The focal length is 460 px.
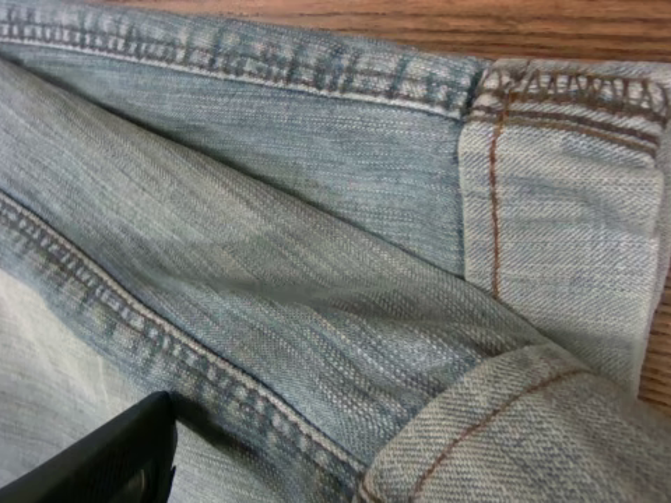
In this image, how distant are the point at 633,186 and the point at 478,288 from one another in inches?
1.32

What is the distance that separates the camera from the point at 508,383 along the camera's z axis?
0.260ft

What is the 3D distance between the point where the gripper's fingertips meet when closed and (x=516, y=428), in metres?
0.04

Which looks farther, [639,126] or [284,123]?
[284,123]

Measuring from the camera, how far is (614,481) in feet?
0.20

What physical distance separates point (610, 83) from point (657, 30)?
1.8 centimetres

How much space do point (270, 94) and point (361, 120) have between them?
23 millimetres

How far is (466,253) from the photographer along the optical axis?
0.09 metres

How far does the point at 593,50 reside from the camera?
0.09m

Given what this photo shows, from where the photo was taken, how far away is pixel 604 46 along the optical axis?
8.5 centimetres

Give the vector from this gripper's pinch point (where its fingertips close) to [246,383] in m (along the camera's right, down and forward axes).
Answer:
(-0.022, -0.005, 0.007)

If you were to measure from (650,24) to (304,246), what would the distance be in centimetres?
8.1

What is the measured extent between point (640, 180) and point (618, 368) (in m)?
0.04

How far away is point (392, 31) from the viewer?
10.1 centimetres

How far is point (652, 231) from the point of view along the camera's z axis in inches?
3.07

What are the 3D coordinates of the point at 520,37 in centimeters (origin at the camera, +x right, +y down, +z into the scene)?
(3.8, -4.4, 9.1)

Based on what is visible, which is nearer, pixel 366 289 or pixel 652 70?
pixel 652 70

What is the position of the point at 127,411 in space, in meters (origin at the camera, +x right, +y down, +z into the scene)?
(-0.037, 0.028, 0.081)

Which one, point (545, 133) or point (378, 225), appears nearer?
point (545, 133)

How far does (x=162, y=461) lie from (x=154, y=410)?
0.48 inches

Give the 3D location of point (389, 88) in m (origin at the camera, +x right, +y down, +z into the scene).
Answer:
(0.011, -0.034, 0.094)

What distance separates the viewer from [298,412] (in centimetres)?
9.7

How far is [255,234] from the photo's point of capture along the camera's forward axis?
107mm

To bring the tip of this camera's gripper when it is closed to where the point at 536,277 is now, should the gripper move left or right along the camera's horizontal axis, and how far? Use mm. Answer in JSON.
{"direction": "right", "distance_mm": 37}
